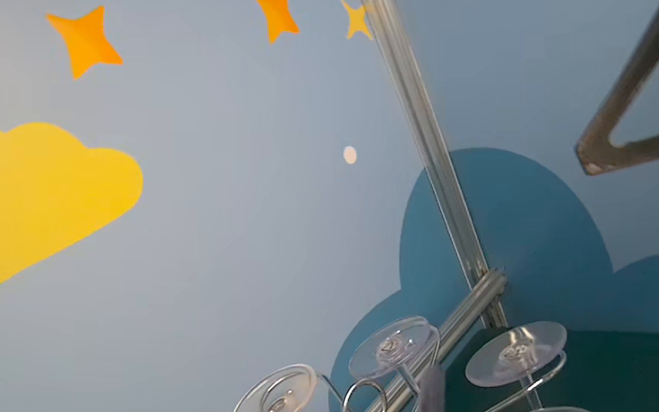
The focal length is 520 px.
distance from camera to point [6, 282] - 55.6 cm.
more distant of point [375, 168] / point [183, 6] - Point [375, 168].
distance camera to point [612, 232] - 78.3 cm.
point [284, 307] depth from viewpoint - 74.1 cm.
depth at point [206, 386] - 65.6 cm.
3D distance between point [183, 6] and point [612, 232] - 65.7 cm.
